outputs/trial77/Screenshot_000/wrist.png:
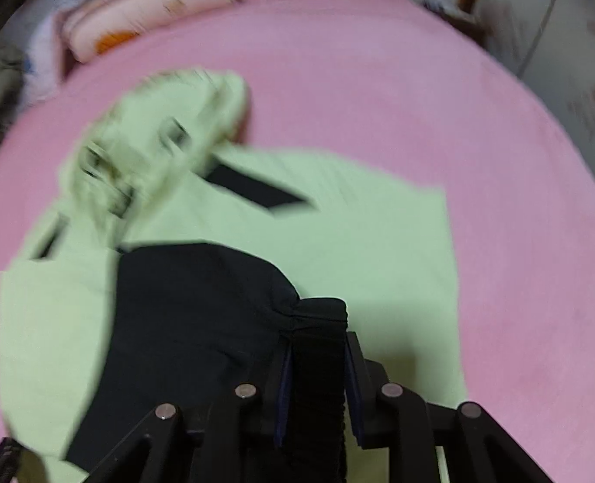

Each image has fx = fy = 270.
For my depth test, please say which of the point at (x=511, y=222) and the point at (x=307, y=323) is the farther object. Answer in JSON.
{"value": "point at (x=511, y=222)"}
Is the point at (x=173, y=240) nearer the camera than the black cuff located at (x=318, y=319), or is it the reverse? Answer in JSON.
{"value": "black cuff located at (x=318, y=319)"}
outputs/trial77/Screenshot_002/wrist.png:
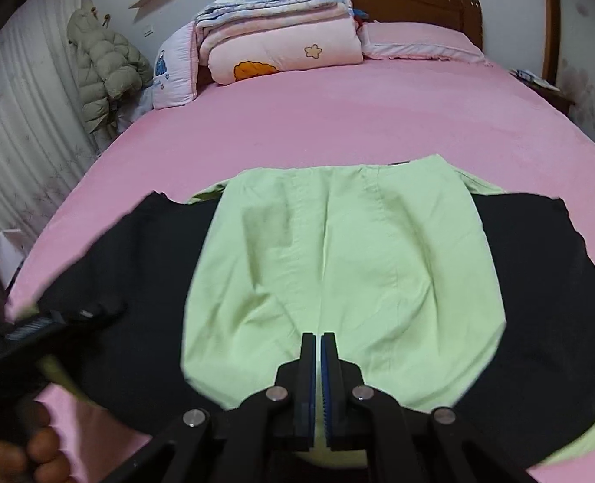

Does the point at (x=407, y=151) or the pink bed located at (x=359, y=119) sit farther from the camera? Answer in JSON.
{"value": "pink bed located at (x=359, y=119)"}
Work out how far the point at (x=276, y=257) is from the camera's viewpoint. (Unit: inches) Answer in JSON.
{"value_in": 8.6}
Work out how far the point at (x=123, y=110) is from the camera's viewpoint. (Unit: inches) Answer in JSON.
{"value_in": 51.3}
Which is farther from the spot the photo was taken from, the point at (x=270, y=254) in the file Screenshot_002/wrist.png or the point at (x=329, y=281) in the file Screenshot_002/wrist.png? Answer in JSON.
{"value": "point at (x=270, y=254) in the file Screenshot_002/wrist.png"}
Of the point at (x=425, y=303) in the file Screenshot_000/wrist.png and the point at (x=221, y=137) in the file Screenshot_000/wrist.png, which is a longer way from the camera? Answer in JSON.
{"value": "point at (x=221, y=137) in the file Screenshot_000/wrist.png"}
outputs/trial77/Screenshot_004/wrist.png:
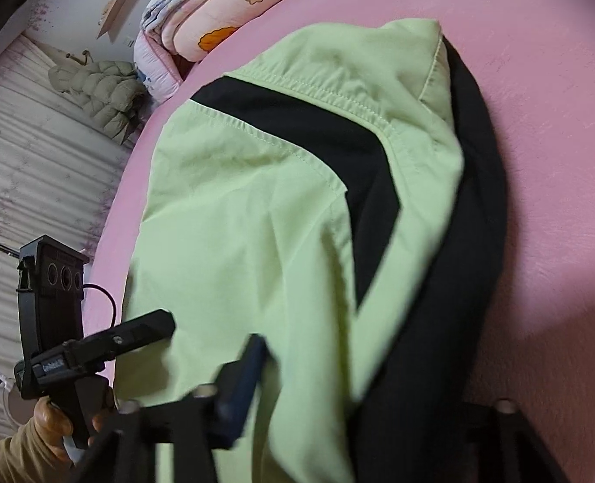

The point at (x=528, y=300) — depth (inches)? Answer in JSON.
{"value_in": 2.6}
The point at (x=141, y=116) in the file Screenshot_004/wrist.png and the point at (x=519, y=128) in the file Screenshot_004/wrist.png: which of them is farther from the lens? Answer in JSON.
{"value": "point at (x=141, y=116) in the file Screenshot_004/wrist.png"}
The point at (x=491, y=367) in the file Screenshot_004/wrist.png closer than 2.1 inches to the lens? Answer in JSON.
{"value": false}
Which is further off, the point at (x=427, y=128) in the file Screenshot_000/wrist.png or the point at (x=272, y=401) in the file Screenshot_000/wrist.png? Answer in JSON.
{"value": "point at (x=427, y=128) in the file Screenshot_000/wrist.png"}
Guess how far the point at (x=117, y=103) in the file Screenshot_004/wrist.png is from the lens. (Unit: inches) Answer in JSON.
{"value_in": 48.2}
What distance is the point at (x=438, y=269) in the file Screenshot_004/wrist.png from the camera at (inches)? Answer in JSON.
{"value_in": 2.9}
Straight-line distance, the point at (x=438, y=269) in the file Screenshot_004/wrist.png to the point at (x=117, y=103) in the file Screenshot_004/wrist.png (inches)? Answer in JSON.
{"value_in": 74.3}
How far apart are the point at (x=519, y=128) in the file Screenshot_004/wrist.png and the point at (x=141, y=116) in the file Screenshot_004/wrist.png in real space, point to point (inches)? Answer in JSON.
{"value_in": 81.9}
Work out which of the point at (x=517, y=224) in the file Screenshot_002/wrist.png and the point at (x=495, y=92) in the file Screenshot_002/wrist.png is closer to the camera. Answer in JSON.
{"value": "point at (x=517, y=224) in the file Screenshot_002/wrist.png"}
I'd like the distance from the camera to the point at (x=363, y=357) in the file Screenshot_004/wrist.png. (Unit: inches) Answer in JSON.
{"value_in": 2.9}
